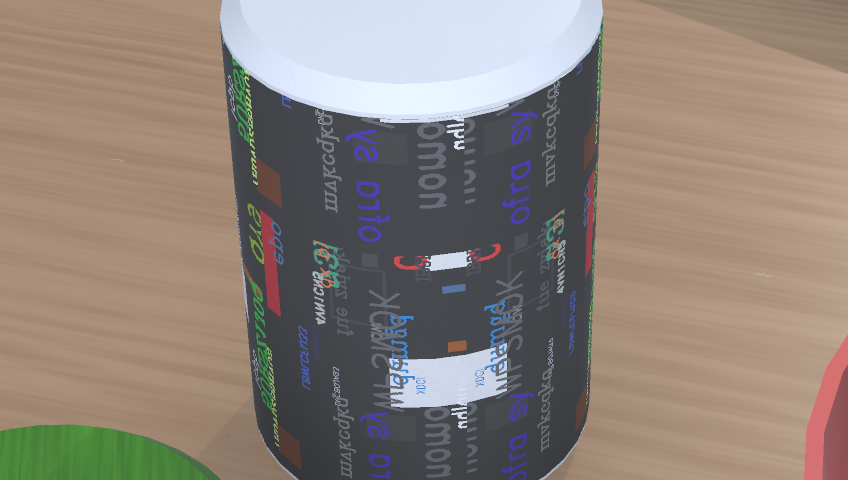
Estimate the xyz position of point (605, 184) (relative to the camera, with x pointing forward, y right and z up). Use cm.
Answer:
(55.5, 4.6, 1.4)

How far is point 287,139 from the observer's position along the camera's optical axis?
409mm

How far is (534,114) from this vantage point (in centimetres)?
40.5

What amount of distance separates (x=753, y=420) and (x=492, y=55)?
0.13 metres

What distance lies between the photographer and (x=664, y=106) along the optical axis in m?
0.58

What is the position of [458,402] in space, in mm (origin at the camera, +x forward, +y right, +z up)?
(440, 7, -33)

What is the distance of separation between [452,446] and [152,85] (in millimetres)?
188

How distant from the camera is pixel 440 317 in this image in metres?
0.42

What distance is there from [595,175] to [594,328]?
79 mm

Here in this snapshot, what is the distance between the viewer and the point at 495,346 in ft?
1.42

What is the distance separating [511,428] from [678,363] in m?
0.07

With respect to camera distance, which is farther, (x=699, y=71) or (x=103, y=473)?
(x=699, y=71)

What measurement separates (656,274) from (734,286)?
19 millimetres

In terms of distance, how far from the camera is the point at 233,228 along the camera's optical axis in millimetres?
544

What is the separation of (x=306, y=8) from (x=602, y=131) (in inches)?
6.77

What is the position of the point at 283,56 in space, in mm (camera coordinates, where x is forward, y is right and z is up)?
(404, -26, 34)

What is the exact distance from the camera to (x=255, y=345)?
460 mm

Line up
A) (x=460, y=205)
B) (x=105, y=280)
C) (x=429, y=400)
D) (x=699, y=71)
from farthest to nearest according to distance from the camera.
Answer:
(x=699, y=71)
(x=105, y=280)
(x=429, y=400)
(x=460, y=205)

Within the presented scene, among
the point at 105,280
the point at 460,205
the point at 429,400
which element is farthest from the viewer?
the point at 105,280

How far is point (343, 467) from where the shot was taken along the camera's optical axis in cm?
45.4

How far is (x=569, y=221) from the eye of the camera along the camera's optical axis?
0.43 meters

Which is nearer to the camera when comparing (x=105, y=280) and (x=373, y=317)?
(x=373, y=317)
